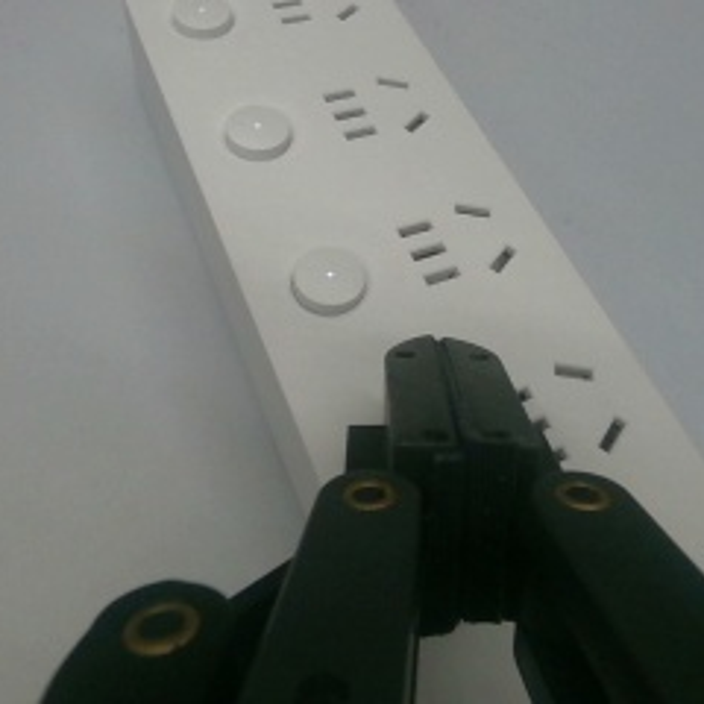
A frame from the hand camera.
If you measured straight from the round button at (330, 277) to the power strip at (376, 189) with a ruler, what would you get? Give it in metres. About 0.028 m.
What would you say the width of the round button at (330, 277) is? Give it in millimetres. About 15 mm.
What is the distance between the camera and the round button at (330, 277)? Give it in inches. About 5.2 in.
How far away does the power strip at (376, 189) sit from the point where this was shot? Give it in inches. About 5.8 in.
